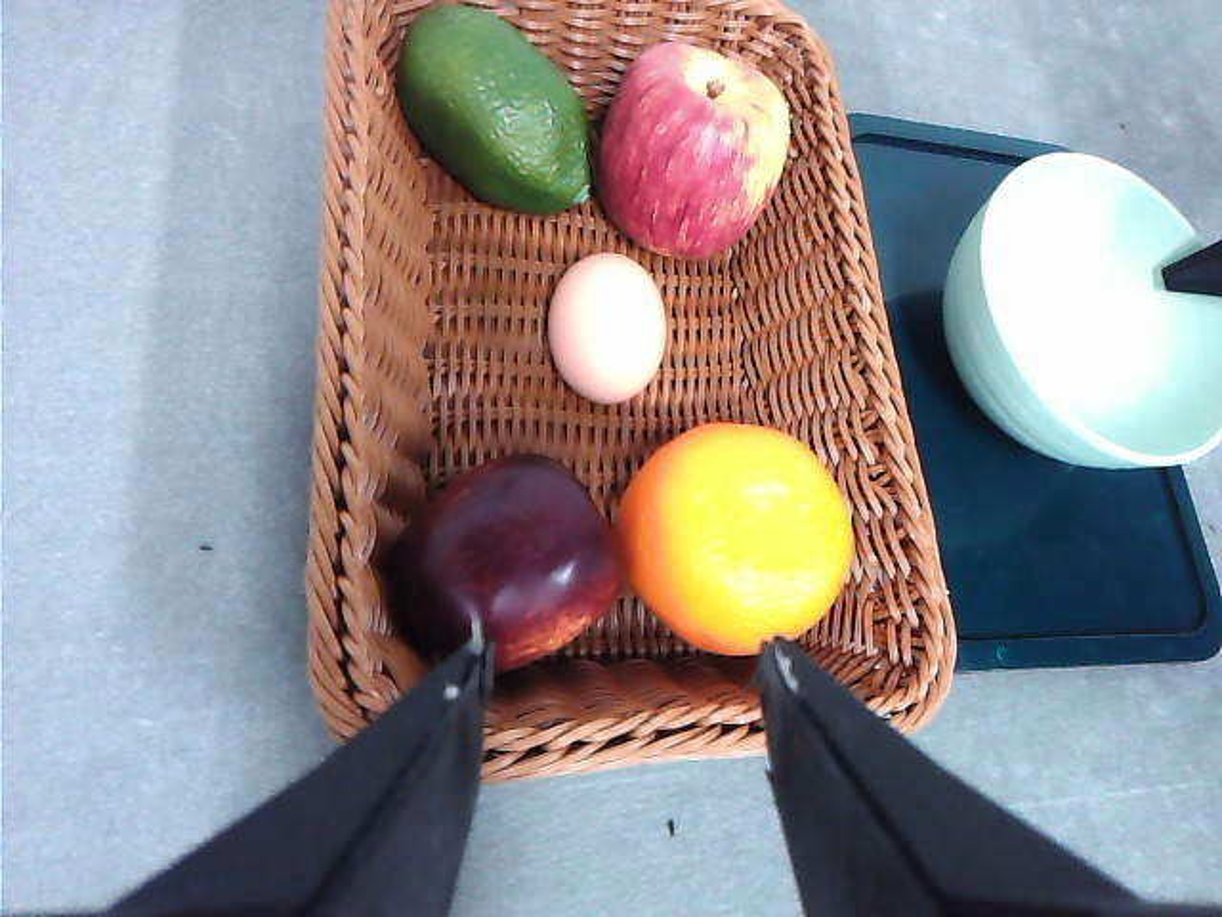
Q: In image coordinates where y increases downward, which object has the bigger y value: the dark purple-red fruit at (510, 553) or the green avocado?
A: the dark purple-red fruit
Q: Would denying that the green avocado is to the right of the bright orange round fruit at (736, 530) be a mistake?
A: no
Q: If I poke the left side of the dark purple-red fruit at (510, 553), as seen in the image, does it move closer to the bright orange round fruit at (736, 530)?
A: yes
